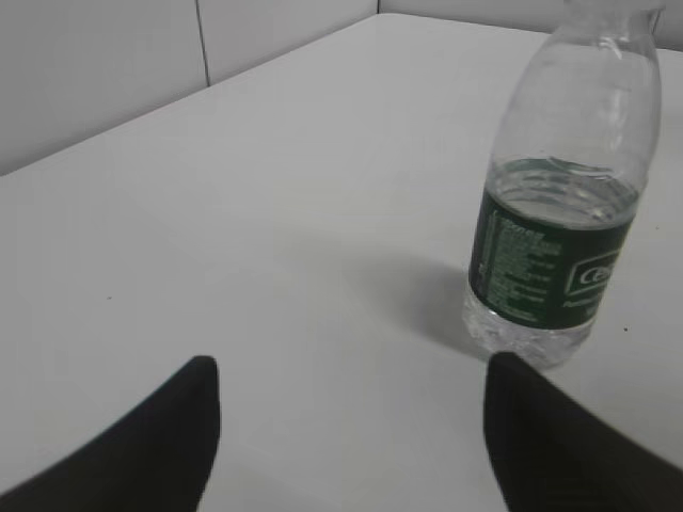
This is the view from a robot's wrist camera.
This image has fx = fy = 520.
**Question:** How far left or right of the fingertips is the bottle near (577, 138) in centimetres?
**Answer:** 8.5 centimetres right.

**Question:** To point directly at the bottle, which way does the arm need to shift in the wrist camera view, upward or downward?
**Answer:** Up.

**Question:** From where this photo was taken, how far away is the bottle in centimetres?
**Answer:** About 19.8 centimetres.

